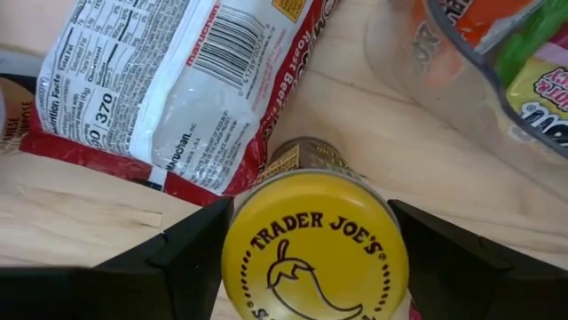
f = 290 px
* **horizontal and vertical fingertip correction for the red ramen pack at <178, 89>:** 5.2 cm left and 4.2 cm up.
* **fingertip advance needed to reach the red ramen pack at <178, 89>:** 2.1 cm.
